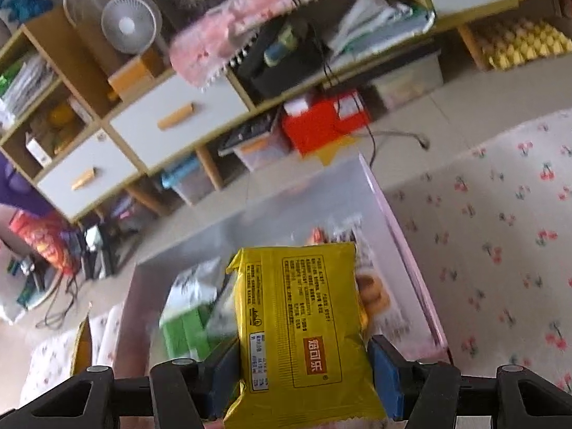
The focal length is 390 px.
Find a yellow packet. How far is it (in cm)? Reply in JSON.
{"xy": [305, 369], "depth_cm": 12.5}
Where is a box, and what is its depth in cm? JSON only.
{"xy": [415, 80], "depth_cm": 98.0}
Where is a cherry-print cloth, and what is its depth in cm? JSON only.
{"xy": [566, 249], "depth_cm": 22.5}
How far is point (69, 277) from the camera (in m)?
1.399
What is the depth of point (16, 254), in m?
1.488
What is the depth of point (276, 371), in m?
0.124
